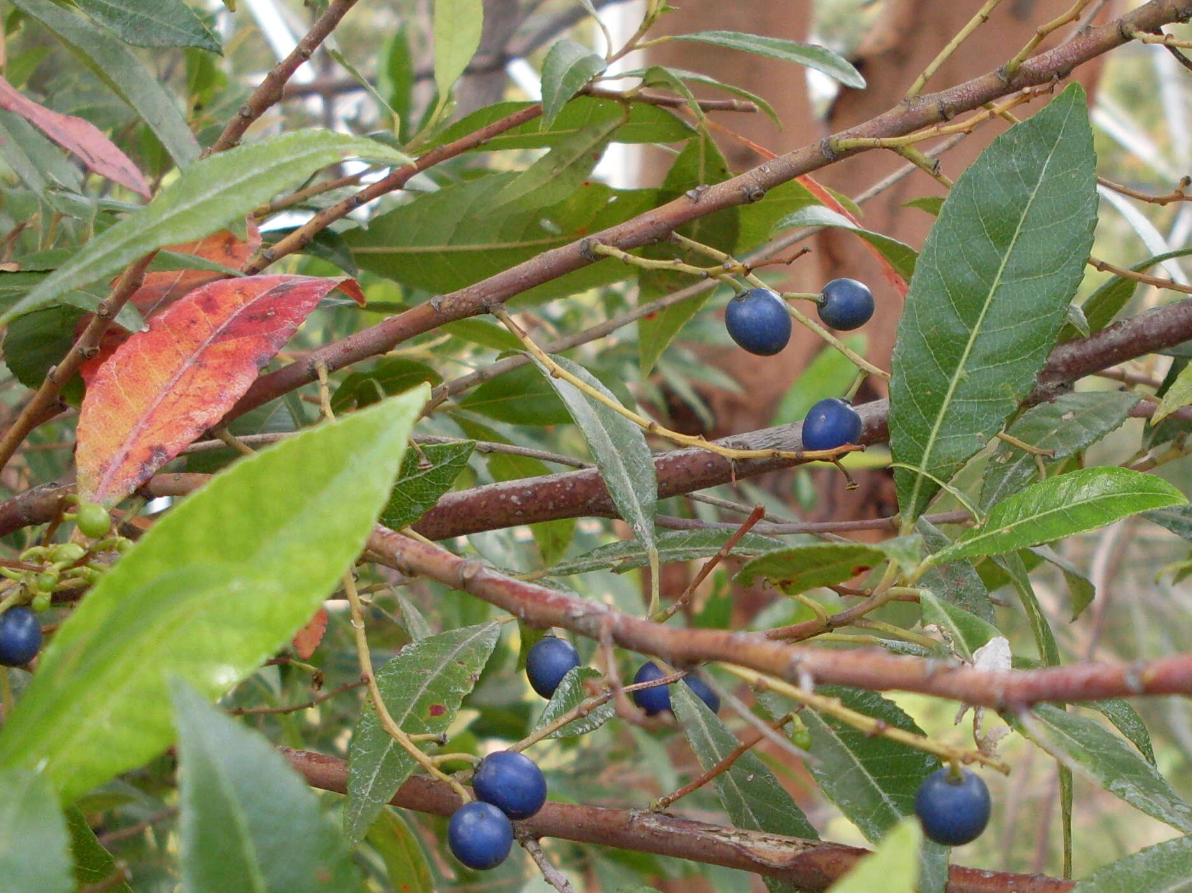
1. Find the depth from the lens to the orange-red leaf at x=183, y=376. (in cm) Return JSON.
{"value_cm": 25.9}
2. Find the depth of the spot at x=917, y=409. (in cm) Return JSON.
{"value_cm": 27.3}
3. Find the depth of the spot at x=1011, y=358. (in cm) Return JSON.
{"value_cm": 26.8}
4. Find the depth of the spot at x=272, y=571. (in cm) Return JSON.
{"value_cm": 18.6}
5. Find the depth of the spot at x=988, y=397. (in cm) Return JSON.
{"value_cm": 26.9}
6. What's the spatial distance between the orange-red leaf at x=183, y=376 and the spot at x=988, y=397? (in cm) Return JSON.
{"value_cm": 11.0}
